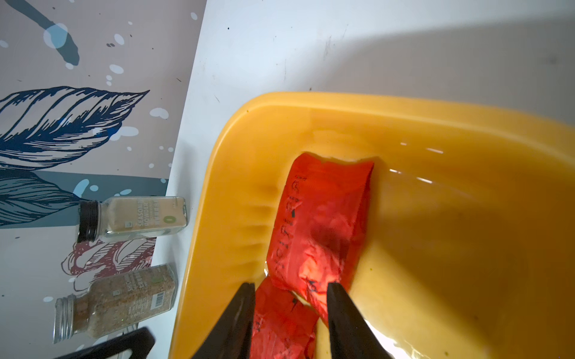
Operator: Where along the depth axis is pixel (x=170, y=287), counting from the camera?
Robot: Around 11.1 inches.
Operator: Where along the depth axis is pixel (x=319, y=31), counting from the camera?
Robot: Around 6.2 inches.
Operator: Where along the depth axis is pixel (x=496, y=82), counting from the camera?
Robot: Around 3.6 inches.
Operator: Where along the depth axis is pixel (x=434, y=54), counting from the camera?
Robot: Around 4.3 inches.
